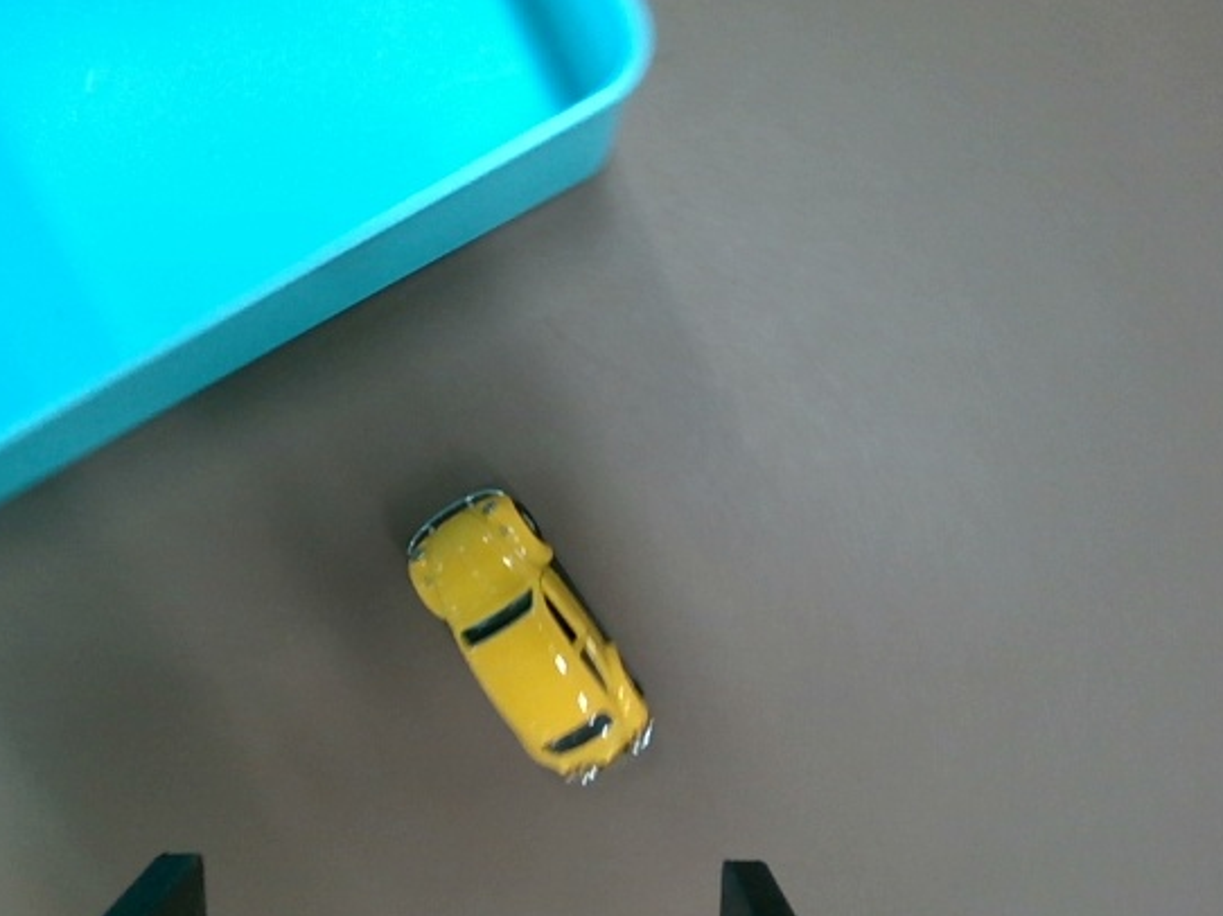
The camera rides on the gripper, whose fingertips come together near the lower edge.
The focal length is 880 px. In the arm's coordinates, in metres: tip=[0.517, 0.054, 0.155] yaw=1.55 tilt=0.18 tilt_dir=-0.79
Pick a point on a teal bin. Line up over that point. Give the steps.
Teal bin: at (71, 204)
Where the gripper would land: (540, 644)
Gap right in the image ~ -0.172 m
Gap up in the image ~ 0.153 m
Image right, in the arm's axes = (cos(yaw), sin(yaw)) = (cos(1.55), sin(1.55)) = (0.021, 1.000)
Image up, in the arm's axes = (-sin(yaw), cos(yaw)) = (-1.000, 0.021)
Move = gap right * image right + gap up * image up = -0.172 * (0.021, 1.000) + 0.153 * (-1.000, 0.021) = (-0.157, -0.169) m
Goal = tip + move = (0.517, 0.054) + (-0.157, -0.169) = (0.360, -0.115) m
Length of the move = sqrt((-0.157)**2 + (-0.169)**2) = 0.231 m
Lined up before the move (within 0.02 m)? 0.231 >= 0.02, so no
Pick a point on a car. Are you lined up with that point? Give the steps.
Car: at (486, 571)
Where the gripper would land: (540, 644)
Gap right in the image ~ -0.019 m
Gap up in the image ~ 0.024 m
Image right, in the arm's axes = (cos(yaw), sin(yaw)) = (cos(1.55), sin(1.55)) = (0.021, 1.000)
Image up, in the arm's axes = (-sin(yaw), cos(yaw)) = (-1.000, 0.021)
Move = gap right * image right + gap up * image up = -0.019 * (0.021, 1.000) + 0.024 * (-1.000, 0.021) = (-0.024, -0.018) m
Goal = tip + move = (0.517, 0.054) + (-0.024, -0.018) = (0.493, 0.036) m
Length of the move = sqrt((-0.024)**2 + (-0.018)**2) = 0.030 m
Lined up (within 0.02 m)? 0.030 >= 0.02, so no
